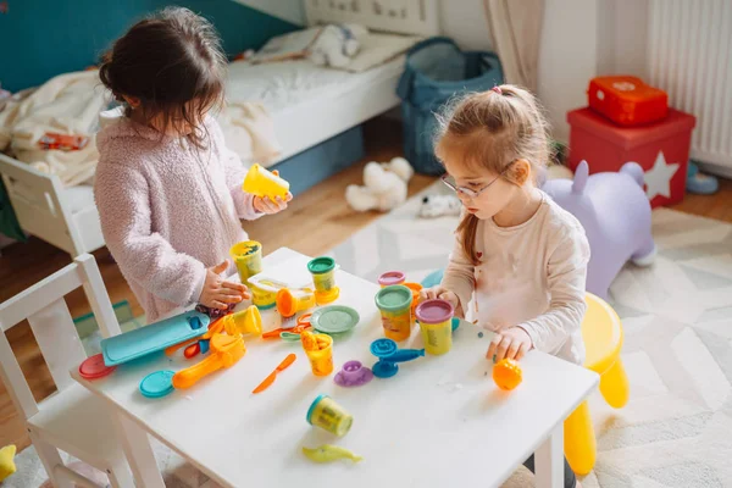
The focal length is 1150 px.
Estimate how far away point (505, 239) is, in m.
2.37
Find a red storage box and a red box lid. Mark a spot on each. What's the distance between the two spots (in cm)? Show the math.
Red storage box: pixel (636, 148), depth ~ 341.0 cm
Red box lid: pixel (631, 132), depth ~ 340.1 cm
Difference in the image plane ~ 4.9 cm
Depth difference = 341.0 - 340.1 = 0.9 cm
Straight-line distance = sqrt(difference in the image plane**2 + depth difference**2) = sqrt(4.9**2 + 0.9**2) = 5.0 cm
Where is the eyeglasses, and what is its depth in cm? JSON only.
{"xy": [469, 190], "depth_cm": 229.7}
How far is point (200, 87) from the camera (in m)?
2.40
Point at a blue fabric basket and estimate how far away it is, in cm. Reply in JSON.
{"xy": [436, 89], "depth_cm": 377.7}
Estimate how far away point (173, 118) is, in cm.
243.0
